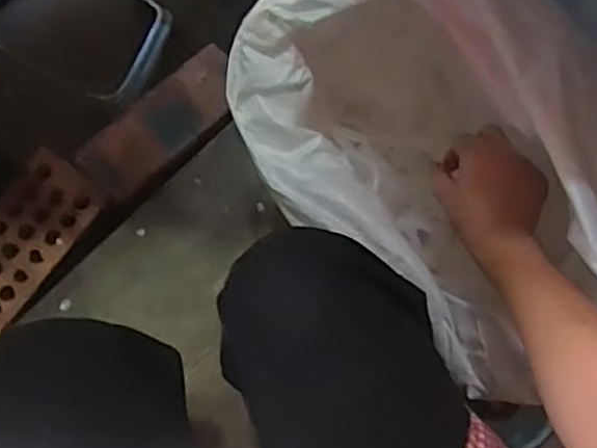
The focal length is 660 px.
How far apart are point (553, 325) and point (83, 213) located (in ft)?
2.175

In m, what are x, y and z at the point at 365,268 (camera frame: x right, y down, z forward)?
(0.042, 0.028, 0.403)

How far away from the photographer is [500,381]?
1.855 feet

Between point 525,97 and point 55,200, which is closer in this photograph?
point 525,97

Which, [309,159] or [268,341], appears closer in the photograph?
[268,341]

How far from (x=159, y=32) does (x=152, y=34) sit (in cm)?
1.0

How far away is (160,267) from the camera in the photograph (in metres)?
0.858

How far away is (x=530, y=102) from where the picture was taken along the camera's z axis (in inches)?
17.34

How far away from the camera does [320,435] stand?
37.5 cm

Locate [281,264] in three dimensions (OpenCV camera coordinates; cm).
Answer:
(-0.9, 2.6, 39.8)

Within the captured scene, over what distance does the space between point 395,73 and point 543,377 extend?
1.114 ft

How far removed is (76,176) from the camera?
919 mm

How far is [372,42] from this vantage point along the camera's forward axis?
63.8 cm

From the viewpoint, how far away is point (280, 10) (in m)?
0.521

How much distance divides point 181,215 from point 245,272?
47.2cm

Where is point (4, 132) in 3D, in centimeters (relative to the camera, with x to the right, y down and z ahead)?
(-40.7, -11.9, 101.1)

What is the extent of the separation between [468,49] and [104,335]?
1.049 feet

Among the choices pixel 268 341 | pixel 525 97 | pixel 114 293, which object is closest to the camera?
pixel 268 341

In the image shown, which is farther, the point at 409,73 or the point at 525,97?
the point at 409,73

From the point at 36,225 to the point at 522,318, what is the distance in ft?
2.185

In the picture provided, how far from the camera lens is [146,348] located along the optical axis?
0.461 m

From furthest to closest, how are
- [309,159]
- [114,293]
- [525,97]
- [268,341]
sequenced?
[114,293], [309,159], [525,97], [268,341]

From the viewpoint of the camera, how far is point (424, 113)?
0.704 metres
